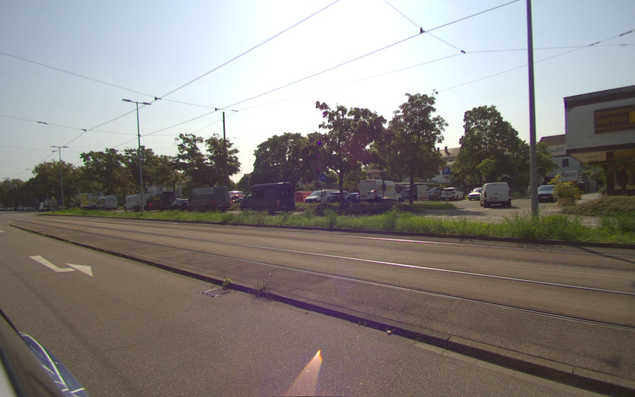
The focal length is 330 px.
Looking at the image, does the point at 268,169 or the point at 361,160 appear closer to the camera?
the point at 361,160

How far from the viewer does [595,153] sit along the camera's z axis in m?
22.0

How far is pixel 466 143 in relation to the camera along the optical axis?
4926 cm

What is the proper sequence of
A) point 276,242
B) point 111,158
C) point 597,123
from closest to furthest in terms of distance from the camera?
point 276,242
point 597,123
point 111,158

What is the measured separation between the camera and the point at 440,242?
31.3 feet

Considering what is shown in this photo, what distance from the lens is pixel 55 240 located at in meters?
15.9

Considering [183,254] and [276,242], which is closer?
[183,254]

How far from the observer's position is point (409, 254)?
8.26 meters

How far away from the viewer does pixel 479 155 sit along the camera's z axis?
159ft

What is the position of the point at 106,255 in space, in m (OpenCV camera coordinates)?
(-6.47, 1.78, 10.36)

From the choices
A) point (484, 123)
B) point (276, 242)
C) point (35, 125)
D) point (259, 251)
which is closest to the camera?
point (259, 251)

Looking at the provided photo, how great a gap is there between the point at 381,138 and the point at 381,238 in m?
15.7

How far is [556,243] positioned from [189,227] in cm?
1805

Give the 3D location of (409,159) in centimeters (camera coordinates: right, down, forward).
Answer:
(842, -321, 2871)

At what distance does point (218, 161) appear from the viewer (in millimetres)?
39004

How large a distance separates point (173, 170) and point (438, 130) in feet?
94.9

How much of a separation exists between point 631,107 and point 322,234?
2080 cm

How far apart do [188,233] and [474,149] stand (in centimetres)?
4431

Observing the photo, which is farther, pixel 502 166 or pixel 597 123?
pixel 502 166

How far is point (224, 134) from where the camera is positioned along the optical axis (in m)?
37.7

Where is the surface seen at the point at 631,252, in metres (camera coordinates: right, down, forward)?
(6.87, 1.16, 7.11)

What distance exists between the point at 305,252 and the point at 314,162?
1994 centimetres

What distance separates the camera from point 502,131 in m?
47.0
